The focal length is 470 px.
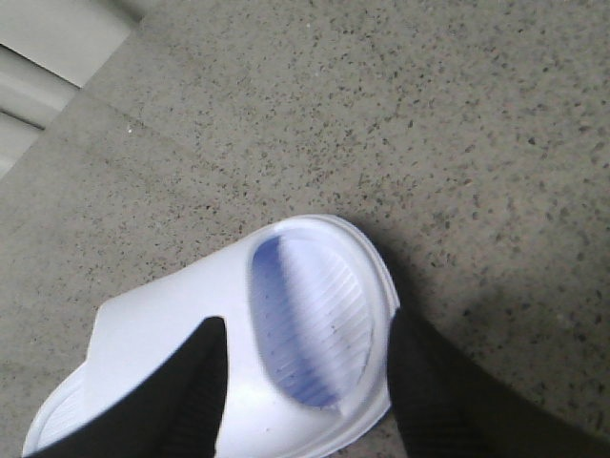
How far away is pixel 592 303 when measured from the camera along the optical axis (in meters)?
0.140

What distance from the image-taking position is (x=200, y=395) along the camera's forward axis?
87 mm

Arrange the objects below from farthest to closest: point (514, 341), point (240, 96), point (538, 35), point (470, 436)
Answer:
point (240, 96)
point (538, 35)
point (514, 341)
point (470, 436)

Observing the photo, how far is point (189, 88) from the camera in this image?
1.151 ft

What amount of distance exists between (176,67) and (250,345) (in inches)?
11.20

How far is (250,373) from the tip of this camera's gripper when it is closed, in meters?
0.049

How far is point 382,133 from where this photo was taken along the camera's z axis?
216 millimetres

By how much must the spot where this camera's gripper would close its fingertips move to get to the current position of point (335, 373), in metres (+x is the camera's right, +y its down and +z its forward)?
(0.008, 0.021, 0.042)

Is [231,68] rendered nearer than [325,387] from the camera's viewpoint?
No

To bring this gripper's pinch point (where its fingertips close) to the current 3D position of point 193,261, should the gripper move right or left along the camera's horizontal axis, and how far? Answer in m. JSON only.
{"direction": "left", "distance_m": 0.068}

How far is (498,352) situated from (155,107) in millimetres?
316

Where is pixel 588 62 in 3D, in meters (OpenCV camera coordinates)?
(0.100, -0.056, 0.167)

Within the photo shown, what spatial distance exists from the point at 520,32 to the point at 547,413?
0.543 ft

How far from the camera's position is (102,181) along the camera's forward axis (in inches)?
15.18

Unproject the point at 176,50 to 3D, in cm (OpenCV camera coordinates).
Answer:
(-10.9, -13.9, 38.8)

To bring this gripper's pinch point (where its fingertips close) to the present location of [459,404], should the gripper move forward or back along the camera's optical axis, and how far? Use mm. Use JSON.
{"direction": "back", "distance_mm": 44}

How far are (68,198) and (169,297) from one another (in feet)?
0.912

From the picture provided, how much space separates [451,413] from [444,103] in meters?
0.155

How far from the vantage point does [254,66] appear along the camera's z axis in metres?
0.306

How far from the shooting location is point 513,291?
15.5cm

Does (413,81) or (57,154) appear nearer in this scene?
(413,81)

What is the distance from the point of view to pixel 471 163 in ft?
0.596

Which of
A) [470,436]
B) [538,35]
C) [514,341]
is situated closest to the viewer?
[470,436]

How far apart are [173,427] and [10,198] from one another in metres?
0.547

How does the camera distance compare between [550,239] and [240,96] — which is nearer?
[550,239]

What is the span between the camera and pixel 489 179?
17.5 centimetres

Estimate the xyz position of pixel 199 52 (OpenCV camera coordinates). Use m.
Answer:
(-0.084, -0.129, 0.361)
